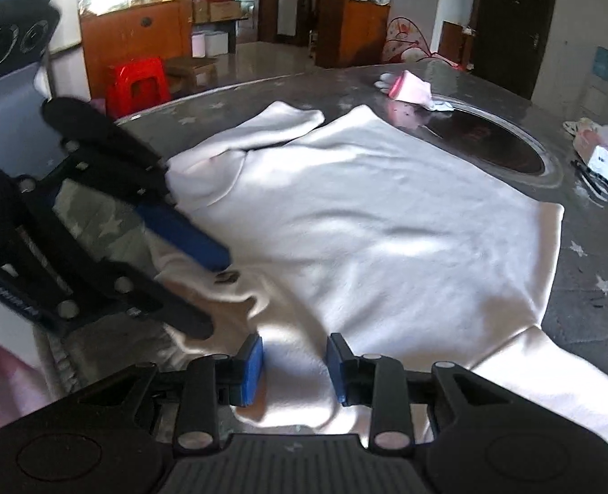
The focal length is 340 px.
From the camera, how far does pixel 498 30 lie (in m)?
3.041

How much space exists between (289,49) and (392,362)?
15.124ft

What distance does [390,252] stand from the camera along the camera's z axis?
231 mm

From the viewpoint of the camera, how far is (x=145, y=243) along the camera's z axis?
0.733 ft

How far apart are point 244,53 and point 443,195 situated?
163.03 inches

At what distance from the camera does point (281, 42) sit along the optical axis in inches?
163.94

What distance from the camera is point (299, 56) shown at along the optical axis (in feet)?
11.669

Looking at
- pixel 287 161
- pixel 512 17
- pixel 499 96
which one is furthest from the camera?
pixel 512 17

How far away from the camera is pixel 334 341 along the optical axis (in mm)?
123

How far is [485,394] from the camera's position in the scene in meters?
0.067

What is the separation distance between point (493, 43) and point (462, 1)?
685 millimetres

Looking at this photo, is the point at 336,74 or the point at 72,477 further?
the point at 336,74

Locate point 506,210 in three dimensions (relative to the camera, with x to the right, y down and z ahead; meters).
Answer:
(0.203, -0.038, 0.291)

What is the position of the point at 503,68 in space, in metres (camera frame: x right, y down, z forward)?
(2.554, -2.297, 3.268)

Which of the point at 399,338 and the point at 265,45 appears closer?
the point at 399,338

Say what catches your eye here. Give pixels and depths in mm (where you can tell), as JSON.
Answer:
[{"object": "sweatshirt", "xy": [384, 229], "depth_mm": 248}, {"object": "red stool", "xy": [138, 85], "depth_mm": 1500}, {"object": "tissue box", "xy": [605, 162]}]

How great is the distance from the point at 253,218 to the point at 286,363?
12.7 centimetres

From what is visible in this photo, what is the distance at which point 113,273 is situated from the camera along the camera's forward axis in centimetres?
11.9
